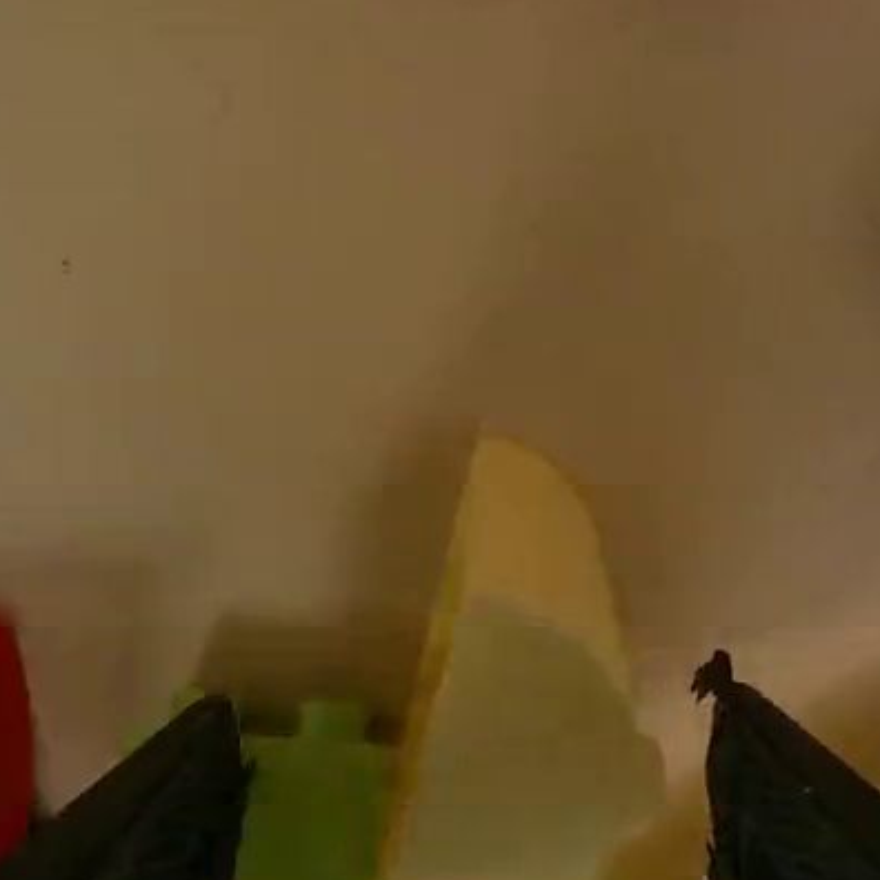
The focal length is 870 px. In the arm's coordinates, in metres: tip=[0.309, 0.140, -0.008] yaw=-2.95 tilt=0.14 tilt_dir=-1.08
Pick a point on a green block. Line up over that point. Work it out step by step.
Green block: pixel (298, 836)
Going straight down, the gripper lands at: (476, 736)
Offset right in the image ≈ -0.021 m
Offset up in the image ≈ -0.015 m
Image right, in the arm's axes = (cos(yaw), sin(yaw)) = (cos(-2.95), sin(-2.95)) = (-0.982, -0.190)
Image up, in the arm's axes = (-sin(yaw), cos(yaw)) = (0.190, -0.982)
Move = offset right * image right + offset up * image up = -0.021 * (-0.982, -0.190) + (-0.015) * (0.190, -0.982) = (0.018, 0.019) m
Target = tip + move = (0.309, 0.140) + (0.018, 0.019) = (0.327, 0.159) m
Length of the move = sqrt(0.018^2 + 0.019^2) = 0.026 m
Lined up already (within 0.02 m)? 0.026 >= 0.02, so no
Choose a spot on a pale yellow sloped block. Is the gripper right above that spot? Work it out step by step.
Pale yellow sloped block: pixel (521, 770)
Going straight down, the gripper lands at: (476, 736)
Offset right in the image ≈ 0.005 m
Offset up in the image ≈ 0.008 m, after correcting for the viewing angle (in raw pixels, the point is below the landing spot)
Image right, in the arm's axes = (cos(yaw), sin(yaw)) = (cos(-2.95), sin(-2.95)) = (-0.982, -0.190)
Image up, in the arm's axes = (-sin(yaw), cos(yaw)) = (0.190, -0.982)
Move = offset right * image right + offset up * image up = 0.005 * (-0.982, -0.190) + 0.008 * (0.190, -0.982) = (-0.003, -0.009) m
Target = tip + move = (0.309, 0.140) + (-0.003, -0.009) = (0.306, 0.131) m
Length of the move = sqrt((-0.003)^2 + (-0.009)^2) = 0.009 m
Lined up (within 0.02 m)? 0.009 < 0.02, so yes
